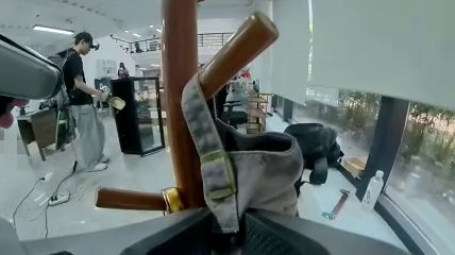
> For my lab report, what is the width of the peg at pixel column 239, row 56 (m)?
Something like 0.02 m.
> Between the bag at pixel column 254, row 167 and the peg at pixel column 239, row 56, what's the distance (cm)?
Straight line: 8 cm.
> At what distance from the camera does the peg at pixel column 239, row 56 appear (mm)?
Looks like 101 mm.
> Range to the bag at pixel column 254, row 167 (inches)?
Its depth is about 4 in.
